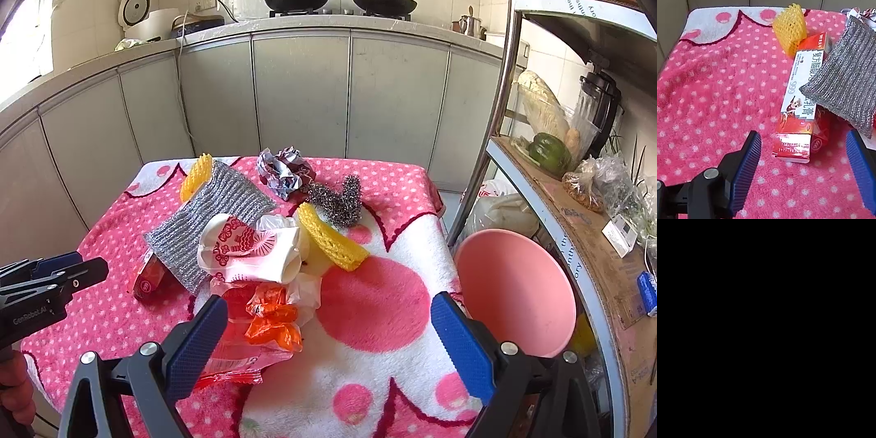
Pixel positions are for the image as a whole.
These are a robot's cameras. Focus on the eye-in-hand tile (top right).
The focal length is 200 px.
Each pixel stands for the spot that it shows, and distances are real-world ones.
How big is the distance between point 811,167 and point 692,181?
0.451 feet

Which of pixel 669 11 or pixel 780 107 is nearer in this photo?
pixel 780 107

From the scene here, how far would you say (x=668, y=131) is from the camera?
0.691 feet

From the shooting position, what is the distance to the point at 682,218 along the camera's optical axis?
159 mm

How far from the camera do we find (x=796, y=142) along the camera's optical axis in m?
0.185

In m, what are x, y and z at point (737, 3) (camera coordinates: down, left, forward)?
(-0.567, 0.181, 0.999)

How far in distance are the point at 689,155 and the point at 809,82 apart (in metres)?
0.144

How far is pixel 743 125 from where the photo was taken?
219 millimetres

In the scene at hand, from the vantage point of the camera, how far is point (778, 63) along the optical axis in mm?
274

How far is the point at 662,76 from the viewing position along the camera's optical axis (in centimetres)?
25.0

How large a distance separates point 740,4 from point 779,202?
106.7 centimetres

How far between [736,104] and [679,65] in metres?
0.109

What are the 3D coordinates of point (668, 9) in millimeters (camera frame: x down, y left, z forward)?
(-456, 503, 820)

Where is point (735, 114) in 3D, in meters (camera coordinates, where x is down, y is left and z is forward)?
(0.006, 0.035, 0.228)

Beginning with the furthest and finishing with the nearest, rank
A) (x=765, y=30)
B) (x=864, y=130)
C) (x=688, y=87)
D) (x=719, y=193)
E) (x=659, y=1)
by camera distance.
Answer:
(x=659, y=1)
(x=765, y=30)
(x=688, y=87)
(x=864, y=130)
(x=719, y=193)

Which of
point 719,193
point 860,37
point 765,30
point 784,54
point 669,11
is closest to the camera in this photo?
point 719,193

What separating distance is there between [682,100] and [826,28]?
0.845 ft

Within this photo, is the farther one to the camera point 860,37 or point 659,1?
point 659,1

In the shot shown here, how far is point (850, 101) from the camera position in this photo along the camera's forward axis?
192 mm

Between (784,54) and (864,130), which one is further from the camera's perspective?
(784,54)

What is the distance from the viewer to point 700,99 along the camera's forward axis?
238 millimetres

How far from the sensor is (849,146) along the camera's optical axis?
111 millimetres

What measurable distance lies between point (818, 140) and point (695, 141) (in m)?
0.126
